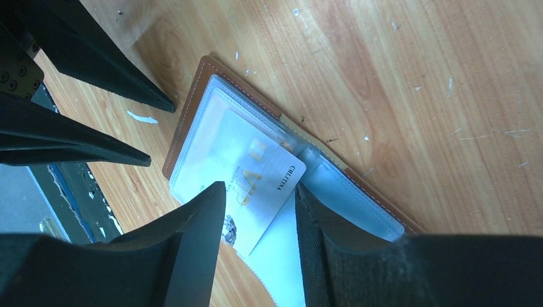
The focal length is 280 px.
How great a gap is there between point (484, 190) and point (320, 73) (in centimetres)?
8.8

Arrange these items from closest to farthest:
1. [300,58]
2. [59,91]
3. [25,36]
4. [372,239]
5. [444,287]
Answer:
[444,287] < [372,239] < [300,58] < [25,36] < [59,91]

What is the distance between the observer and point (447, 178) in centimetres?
12.1

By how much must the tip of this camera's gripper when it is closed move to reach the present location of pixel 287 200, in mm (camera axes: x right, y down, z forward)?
(16, 7, 1)

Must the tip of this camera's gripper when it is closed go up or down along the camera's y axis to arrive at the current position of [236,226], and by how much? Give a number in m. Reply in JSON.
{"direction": "down", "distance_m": 0.028}

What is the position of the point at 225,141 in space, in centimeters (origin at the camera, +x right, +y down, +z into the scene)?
(-2.5, -0.6, 15.9)

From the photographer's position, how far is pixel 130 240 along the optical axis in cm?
7.0

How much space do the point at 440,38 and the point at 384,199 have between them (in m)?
0.076

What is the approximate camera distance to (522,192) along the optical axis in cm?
11.0

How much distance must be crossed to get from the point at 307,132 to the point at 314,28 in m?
0.051

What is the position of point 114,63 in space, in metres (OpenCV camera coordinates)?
(-0.085, -0.049, 0.150)

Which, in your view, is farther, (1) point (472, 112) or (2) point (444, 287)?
(1) point (472, 112)

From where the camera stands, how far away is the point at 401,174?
0.427ft

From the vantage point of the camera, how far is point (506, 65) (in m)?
0.100

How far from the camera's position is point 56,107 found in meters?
0.266

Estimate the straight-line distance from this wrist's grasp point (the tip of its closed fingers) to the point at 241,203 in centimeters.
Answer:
2.3

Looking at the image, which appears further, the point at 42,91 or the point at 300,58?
the point at 42,91

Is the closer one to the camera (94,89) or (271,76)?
(271,76)

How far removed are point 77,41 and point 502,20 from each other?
0.186 meters

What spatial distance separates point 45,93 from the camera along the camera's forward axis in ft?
0.874

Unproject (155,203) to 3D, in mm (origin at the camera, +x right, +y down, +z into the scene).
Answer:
(-96, 43, 233)

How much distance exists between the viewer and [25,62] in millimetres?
156

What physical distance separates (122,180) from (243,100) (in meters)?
0.161

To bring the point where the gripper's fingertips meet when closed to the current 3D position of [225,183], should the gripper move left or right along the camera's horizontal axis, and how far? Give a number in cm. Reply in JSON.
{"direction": "left", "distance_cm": 2.0}

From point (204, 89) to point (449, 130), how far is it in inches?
5.14

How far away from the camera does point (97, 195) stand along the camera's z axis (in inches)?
11.00

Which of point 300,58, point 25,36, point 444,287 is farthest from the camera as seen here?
point 25,36
